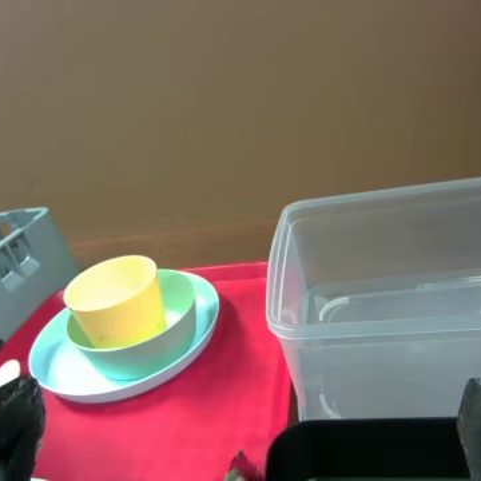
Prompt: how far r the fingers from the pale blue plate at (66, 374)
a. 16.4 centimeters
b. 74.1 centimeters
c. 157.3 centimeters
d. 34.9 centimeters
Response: d

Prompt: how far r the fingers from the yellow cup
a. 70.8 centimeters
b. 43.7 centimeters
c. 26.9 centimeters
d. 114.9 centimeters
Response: c

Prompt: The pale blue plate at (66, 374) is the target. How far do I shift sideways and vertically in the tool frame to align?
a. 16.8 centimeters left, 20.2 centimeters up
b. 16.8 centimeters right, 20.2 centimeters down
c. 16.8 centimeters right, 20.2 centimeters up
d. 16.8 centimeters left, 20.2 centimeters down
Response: d

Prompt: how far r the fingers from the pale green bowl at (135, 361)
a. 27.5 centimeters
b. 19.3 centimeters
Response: a

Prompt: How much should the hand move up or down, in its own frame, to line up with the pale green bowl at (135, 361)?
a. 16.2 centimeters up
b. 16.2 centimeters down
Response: b

